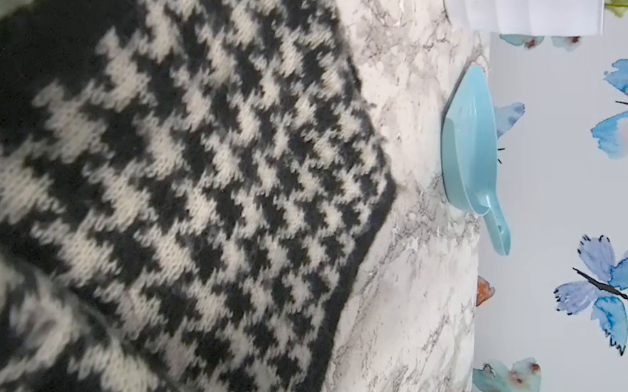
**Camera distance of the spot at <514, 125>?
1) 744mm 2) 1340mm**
1) 744mm

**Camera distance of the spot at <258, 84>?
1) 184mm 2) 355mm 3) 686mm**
1) 184mm

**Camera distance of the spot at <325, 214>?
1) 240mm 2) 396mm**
1) 240mm

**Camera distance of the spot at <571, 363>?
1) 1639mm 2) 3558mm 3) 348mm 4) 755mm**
4) 755mm

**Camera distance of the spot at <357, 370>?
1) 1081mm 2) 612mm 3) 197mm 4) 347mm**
4) 347mm

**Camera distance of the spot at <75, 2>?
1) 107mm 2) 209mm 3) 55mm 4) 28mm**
1) 107mm

